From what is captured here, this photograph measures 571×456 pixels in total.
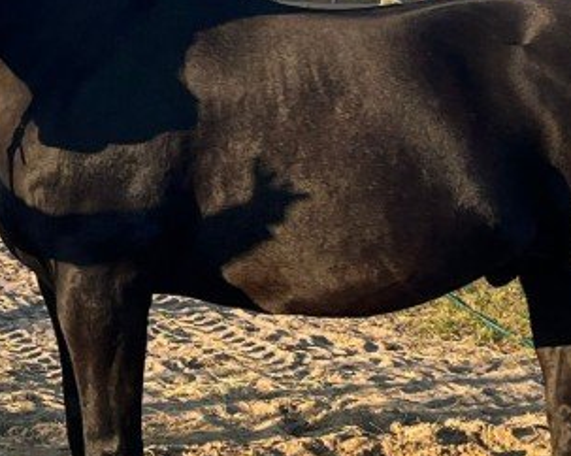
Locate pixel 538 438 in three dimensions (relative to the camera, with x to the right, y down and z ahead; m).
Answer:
(0.97, 0.81, 4.99)

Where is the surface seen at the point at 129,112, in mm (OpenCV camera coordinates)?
(-390, -289, 3193)

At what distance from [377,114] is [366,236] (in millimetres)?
312

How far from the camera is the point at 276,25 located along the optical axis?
3.36 meters

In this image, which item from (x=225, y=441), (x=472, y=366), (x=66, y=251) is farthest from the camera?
(x=472, y=366)

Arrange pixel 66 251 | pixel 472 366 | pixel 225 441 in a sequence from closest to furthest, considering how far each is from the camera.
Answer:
pixel 66 251, pixel 225 441, pixel 472 366

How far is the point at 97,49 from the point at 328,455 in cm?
207

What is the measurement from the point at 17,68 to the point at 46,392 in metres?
2.38

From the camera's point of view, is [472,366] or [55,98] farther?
[472,366]

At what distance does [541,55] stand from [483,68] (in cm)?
15

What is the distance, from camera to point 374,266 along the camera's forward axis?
10.7 ft

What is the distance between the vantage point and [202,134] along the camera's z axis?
3.23m

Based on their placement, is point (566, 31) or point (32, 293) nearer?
point (566, 31)

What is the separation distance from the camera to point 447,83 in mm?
3290

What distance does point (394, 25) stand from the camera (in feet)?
11.1

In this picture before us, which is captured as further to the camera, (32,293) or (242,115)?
(32,293)

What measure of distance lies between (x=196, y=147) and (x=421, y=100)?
0.58 meters

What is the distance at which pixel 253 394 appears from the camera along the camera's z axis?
5.46 metres

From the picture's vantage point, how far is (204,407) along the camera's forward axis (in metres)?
5.28

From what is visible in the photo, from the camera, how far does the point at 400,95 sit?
129 inches

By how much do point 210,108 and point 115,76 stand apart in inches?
9.9

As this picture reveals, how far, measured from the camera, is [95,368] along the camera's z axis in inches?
128

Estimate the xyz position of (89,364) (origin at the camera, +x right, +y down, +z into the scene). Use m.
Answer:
(-0.50, 0.34, 3.24)
